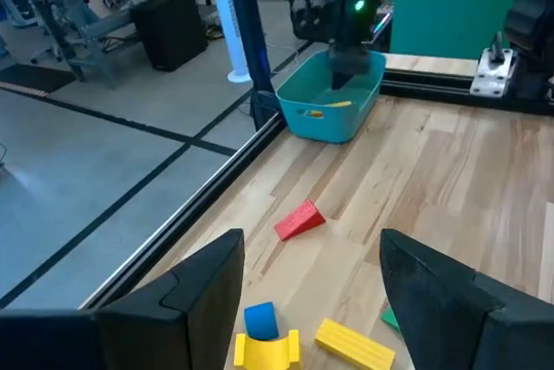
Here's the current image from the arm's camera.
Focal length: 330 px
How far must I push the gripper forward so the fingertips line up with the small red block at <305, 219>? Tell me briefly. Around 29.2 cm forward.
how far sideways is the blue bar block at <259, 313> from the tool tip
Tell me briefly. 3.8 cm left.
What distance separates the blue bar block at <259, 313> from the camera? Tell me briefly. 34.0 cm.
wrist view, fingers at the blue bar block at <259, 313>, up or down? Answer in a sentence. That's a move down.
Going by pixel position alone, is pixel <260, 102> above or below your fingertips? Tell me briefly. Pixel <260, 102> appears above the fingertips in the photo.
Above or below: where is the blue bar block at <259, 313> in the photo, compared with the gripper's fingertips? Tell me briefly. In the photo, the blue bar block at <259, 313> is below the gripper's fingertips.
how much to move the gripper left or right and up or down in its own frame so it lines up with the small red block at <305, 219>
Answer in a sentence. It's 1.4 cm right and 12.8 cm down in the gripper's frame.
